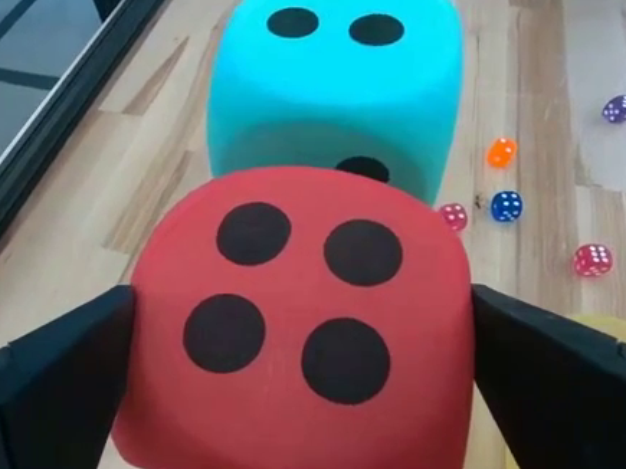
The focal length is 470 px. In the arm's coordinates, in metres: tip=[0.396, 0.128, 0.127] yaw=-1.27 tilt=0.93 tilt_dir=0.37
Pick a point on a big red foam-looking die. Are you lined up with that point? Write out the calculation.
Big red foam-looking die: at (300, 337)
Going straight down, the gripper lands at: (303, 304)
Error right in the picture ≈ -0.001 m
Error up in the picture ≈ -0.014 m
Picture right, in the arm's axes = (cos(yaw), sin(yaw)) = (cos(-1.27), sin(-1.27)) = (0.296, -0.955)
Picture up, in the arm's axes = (-sin(yaw), cos(yaw)) = (0.955, 0.296)
Move = error right × picture right + error up × picture up = -0.001 × (0.296, -0.955) + (-0.014) × (0.955, 0.296) = (-0.014, -0.003) m
New position = tip + move = (0.396, 0.128) + (-0.014, -0.003) = (0.382, 0.125) m
Distance to move = √((-0.014)² + (-0.003)²) = 0.014 m
Lined up (within 0.02 m)? 0.014 < 0.02, so yes
